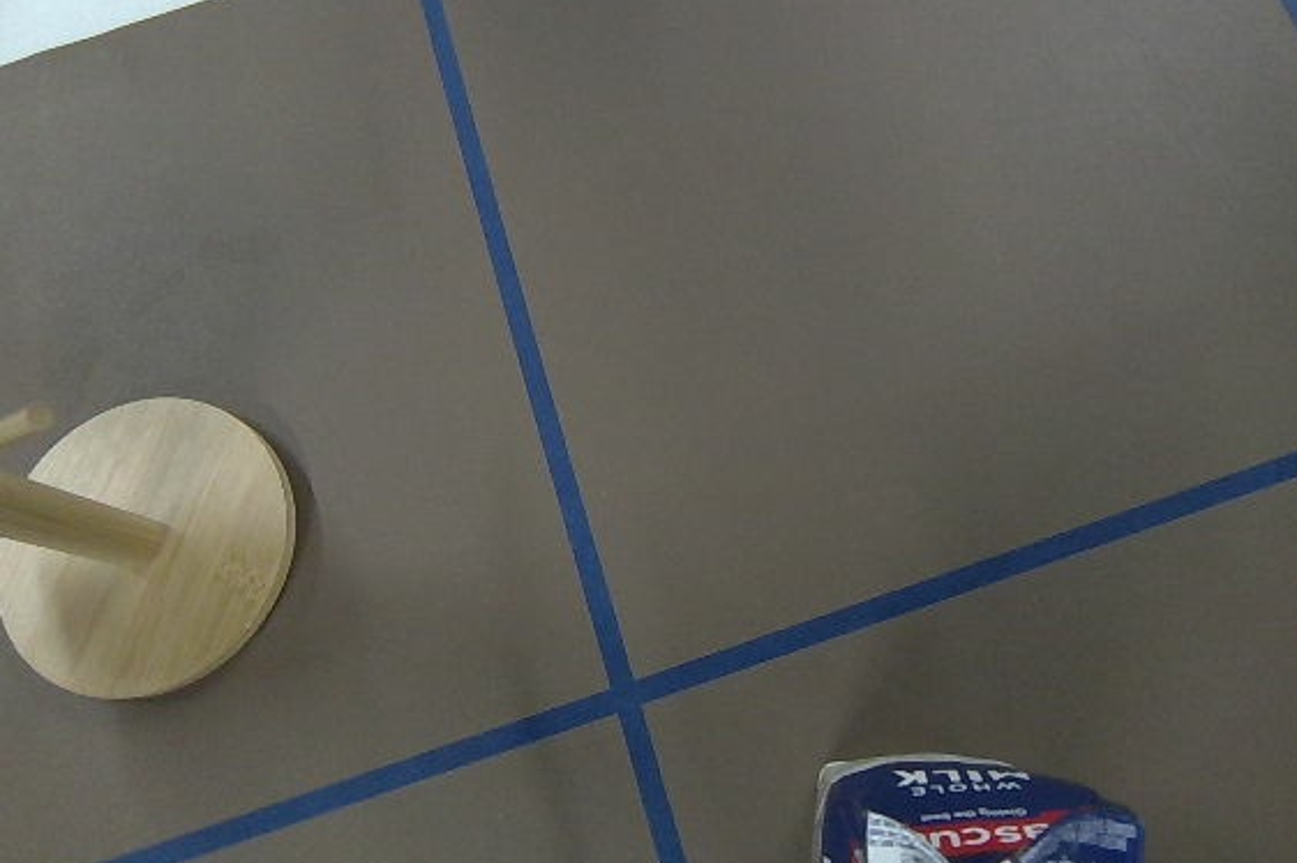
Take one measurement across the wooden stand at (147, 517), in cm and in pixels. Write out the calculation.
Physical span ≈ 12.6 cm
Opposite edges: (147, 402), (147, 695)
Span in pixels = 695 - 402 = 293 px
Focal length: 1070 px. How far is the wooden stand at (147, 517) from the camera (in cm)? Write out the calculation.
Depth = focal length · physical span / span in pixels = 1070 · 12.6 / 293 = 46.0 cm
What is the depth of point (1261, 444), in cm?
45.7
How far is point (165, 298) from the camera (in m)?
0.507
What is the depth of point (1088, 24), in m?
0.526
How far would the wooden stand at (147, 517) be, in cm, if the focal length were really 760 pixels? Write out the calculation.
Depth = focal length · physical span / span in pixels = 760 · 12.6 / 293 = 32.7 cm
